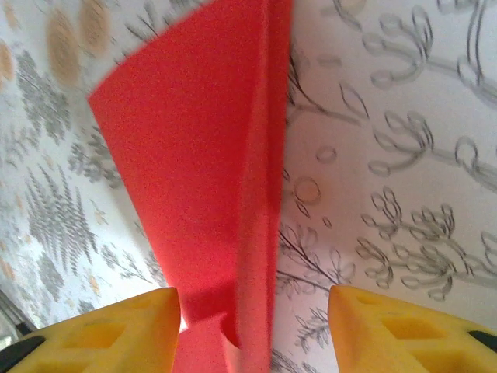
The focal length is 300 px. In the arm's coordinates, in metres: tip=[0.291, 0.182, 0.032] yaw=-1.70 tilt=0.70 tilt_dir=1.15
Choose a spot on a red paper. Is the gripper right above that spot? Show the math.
Red paper: pixel (190, 112)
Where the gripper would land: (292, 271)
Offset right in the image ≈ -0.041 m
Offset up in the image ≈ 0.056 m
Image right, in the arm's axes = (cos(yaw), sin(yaw)) = (cos(-1.70), sin(-1.70)) = (-0.129, -0.992)
Image up, in the arm's axes = (-sin(yaw), cos(yaw)) = (0.992, -0.129)
Move = offset right × image right + offset up × image up = -0.041 × (-0.129, -0.992) + 0.056 × (0.992, -0.129) = (0.061, 0.033) m
Goal = tip + move = (0.291, 0.182) + (0.061, 0.033) = (0.352, 0.215) m
Length of the move = √(0.061² + 0.033²) = 0.069 m
Lined up (within 0.02 m)? 0.069 ≥ 0.02, so no
